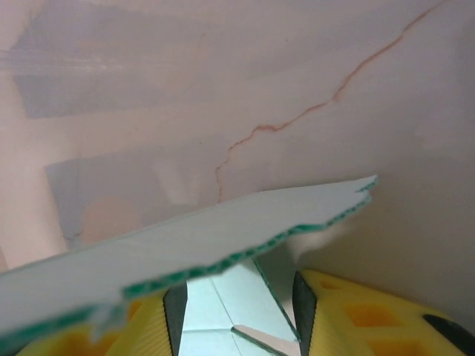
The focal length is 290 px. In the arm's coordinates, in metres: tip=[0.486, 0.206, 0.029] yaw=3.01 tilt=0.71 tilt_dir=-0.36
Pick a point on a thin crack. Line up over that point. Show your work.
Thin crack: pixel (264, 127)
Spot straight below the gripper: (258, 268)
Error right in the picture ≈ 0.001 m
Error up in the picture ≈ 0.049 m
Picture right, in the arm's axes = (cos(yaw), sin(yaw)) = (cos(3.01), sin(3.01)) = (-0.991, 0.131)
Picture up, in the arm's axes = (-sin(yaw), cos(yaw)) = (-0.131, -0.991)
Move = error right × picture right + error up × picture up = 0.001 × (-0.991, 0.131) + 0.049 × (-0.131, -0.991) = (-0.007, -0.048) m
Target = tip + move = (0.486, 0.206) + (-0.007, -0.048) = (0.479, 0.158) m
Length of the move = √((-0.007)² + (-0.048)²) = 0.049 m
Lined up already (within 0.02 m)? 0.049 ≥ 0.02, so no
